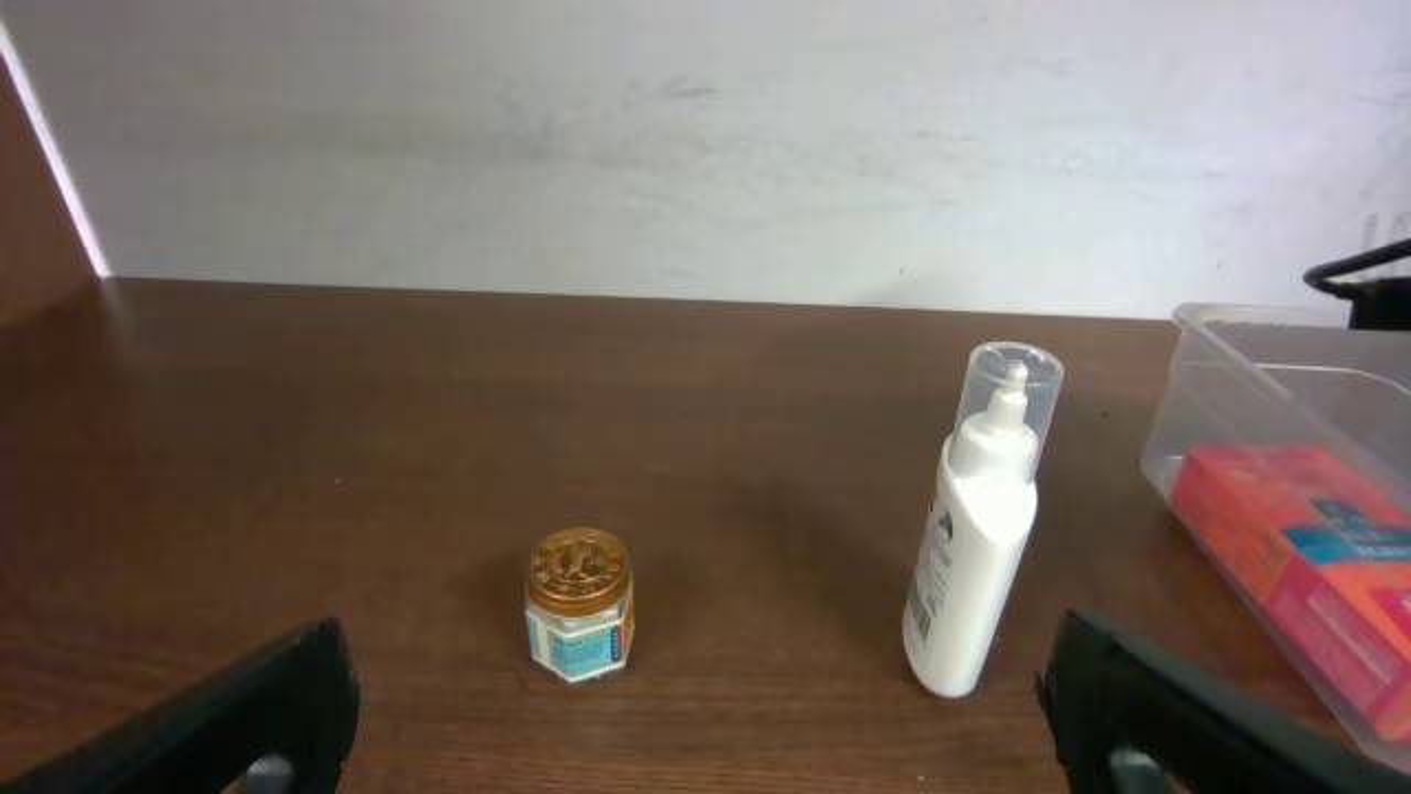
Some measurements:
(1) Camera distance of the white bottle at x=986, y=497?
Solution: 9.4 inches.
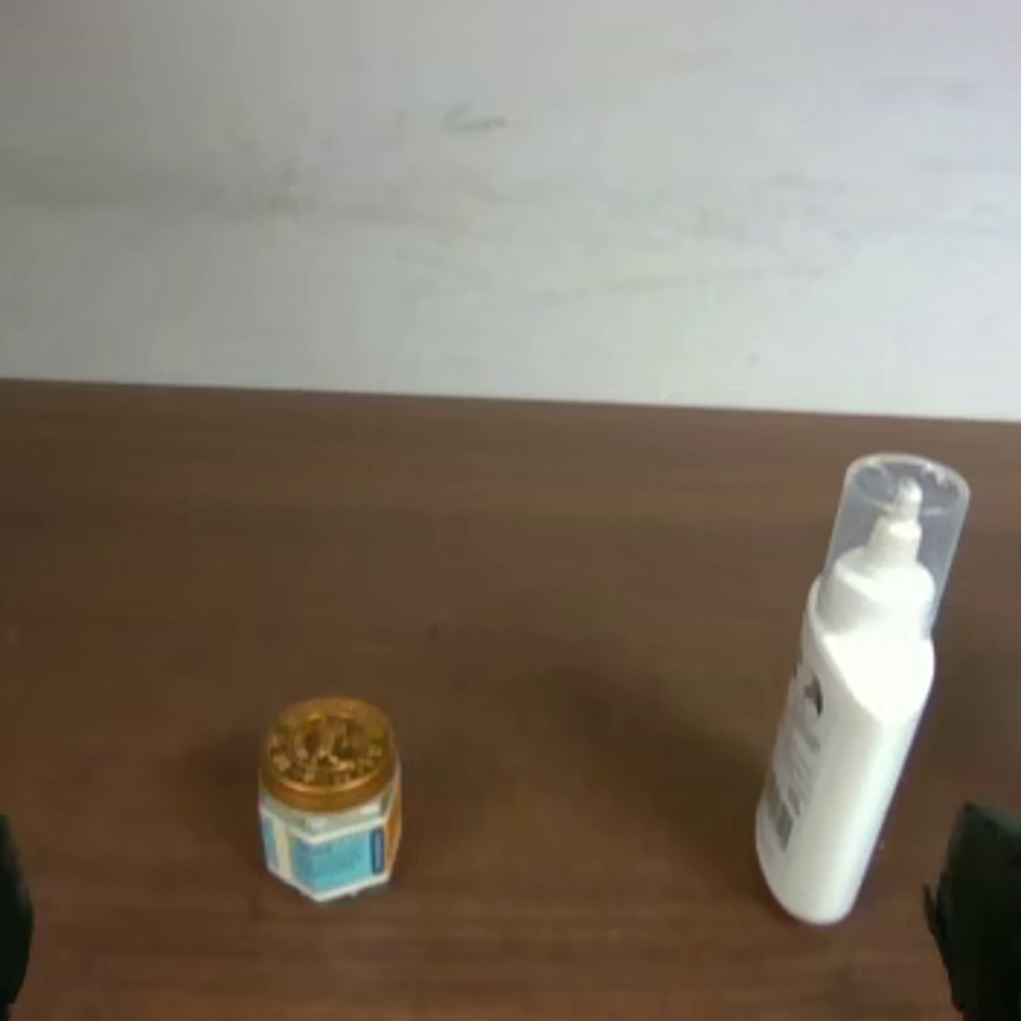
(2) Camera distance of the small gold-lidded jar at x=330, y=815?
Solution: 10.5 inches.
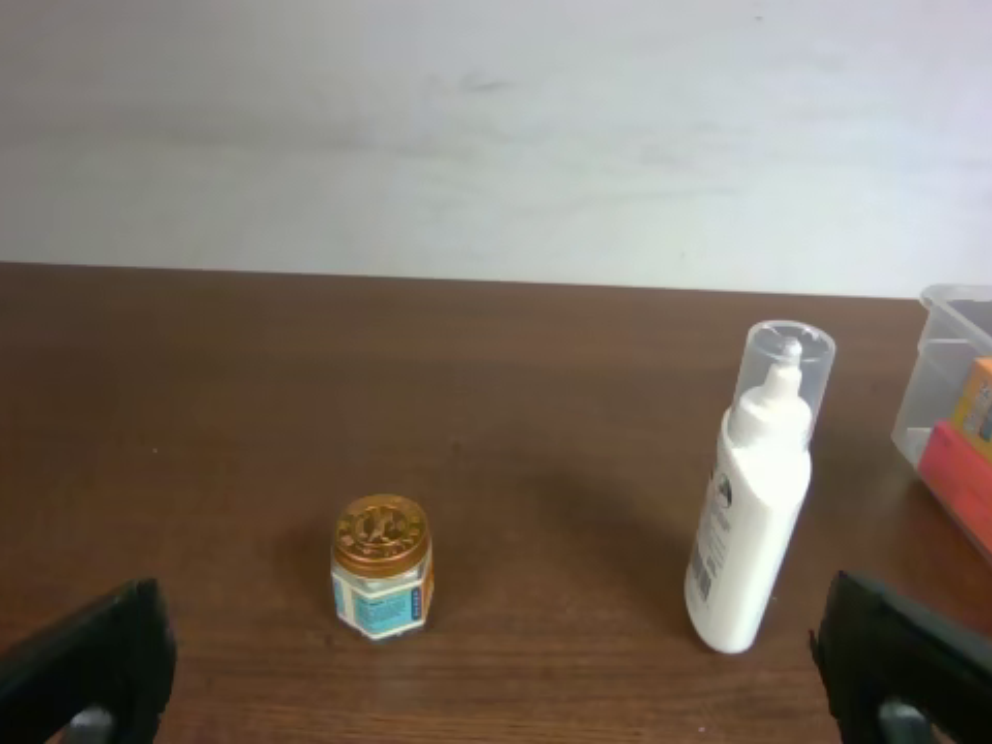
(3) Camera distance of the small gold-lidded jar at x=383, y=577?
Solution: 10.5 inches.
